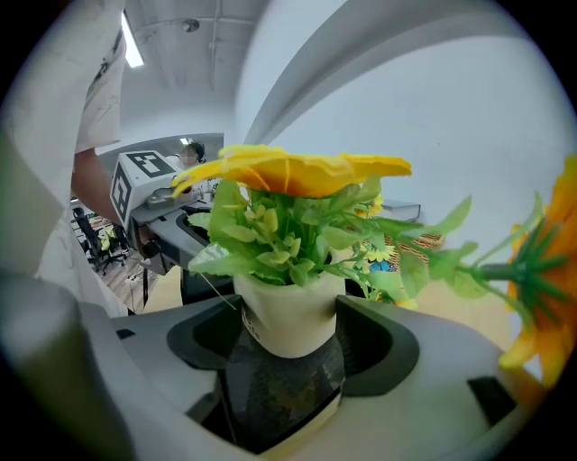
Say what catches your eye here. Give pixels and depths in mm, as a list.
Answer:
- small round white pot (291, 329): 78 mm

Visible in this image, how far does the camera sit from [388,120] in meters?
0.28

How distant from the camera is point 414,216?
249 millimetres

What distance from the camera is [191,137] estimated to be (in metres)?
2.25

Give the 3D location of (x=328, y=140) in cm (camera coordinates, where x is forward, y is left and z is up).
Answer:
(52.6, -18.1, 38.0)

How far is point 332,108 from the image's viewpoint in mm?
456

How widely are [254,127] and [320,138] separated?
33.47 inches

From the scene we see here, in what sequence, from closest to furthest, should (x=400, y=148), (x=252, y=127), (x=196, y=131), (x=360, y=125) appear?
1. (x=400, y=148)
2. (x=360, y=125)
3. (x=252, y=127)
4. (x=196, y=131)

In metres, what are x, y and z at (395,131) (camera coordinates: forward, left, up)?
(0.279, -0.309, 0.276)

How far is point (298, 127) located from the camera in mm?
700

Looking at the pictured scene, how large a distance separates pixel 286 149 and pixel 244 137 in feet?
2.61

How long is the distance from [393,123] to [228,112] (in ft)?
11.10

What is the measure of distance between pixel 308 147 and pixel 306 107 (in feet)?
0.77

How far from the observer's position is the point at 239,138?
5.598ft

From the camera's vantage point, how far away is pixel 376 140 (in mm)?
343

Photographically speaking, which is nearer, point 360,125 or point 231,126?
point 360,125

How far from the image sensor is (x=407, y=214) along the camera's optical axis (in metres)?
0.23

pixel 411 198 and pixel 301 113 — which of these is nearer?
pixel 411 198
